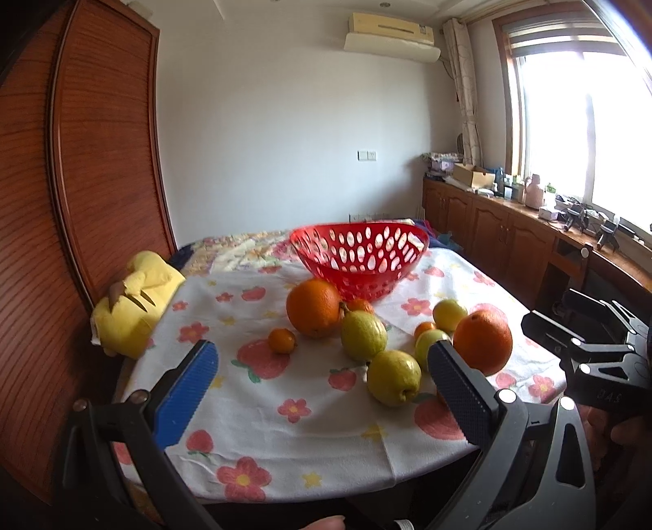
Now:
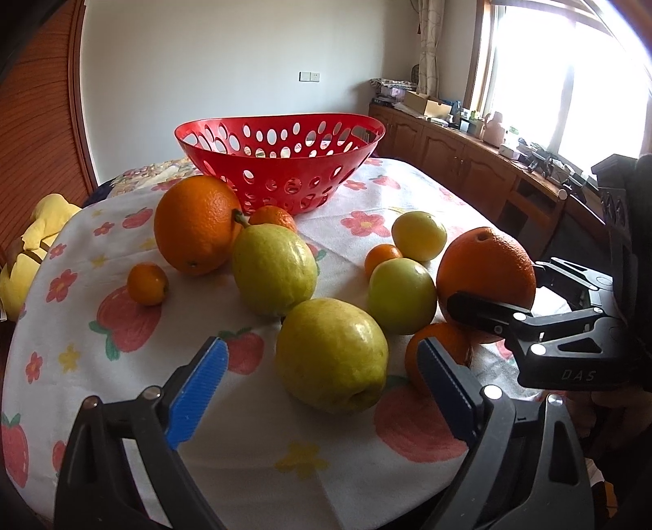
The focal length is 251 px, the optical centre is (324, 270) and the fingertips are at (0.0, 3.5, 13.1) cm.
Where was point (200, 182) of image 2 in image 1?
[319, 284]
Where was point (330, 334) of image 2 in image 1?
[394, 363]
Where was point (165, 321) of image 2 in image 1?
[294, 363]
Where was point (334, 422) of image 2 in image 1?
[393, 414]
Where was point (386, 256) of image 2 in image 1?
[426, 328]
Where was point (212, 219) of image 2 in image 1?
[329, 307]
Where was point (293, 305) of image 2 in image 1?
[375, 354]
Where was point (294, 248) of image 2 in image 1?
[376, 325]
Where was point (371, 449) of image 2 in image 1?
[413, 430]
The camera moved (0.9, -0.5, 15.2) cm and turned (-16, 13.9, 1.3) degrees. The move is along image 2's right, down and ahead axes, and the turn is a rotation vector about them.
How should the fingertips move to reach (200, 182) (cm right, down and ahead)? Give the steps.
Same point in image 1: (319, 284)
Lens distortion: too large to triangulate
Depth: about 17.0 cm
Right of the camera: about -9.7 cm
Down from the camera: about -6.9 cm
From the fingertips = (right, down, depth) - fingertips = (-9.7, -6.9, 17.0) - (0.0, 3.5, 13.1) = (-9.7, -10.4, 3.9) cm
Between the fingers? no
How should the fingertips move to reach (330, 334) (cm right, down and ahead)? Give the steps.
Same point in image 1: (394, 363)
Lens distortion: too large to triangulate
Depth: about 10.6 cm
Right of the camera = (x - centre x) * depth / focal length = (330 - 324) * 10.6 / 251 = 0.3 cm
Down from the camera = (y - centre y) * depth / focal length = (334 - 270) * 10.6 / 251 = 2.7 cm
From the fingertips = (right, down, depth) - fingertips = (0.3, 2.7, 10.6) - (0.0, 3.5, 13.1) = (0.3, -0.8, -2.5) cm
Between the fingers? maybe
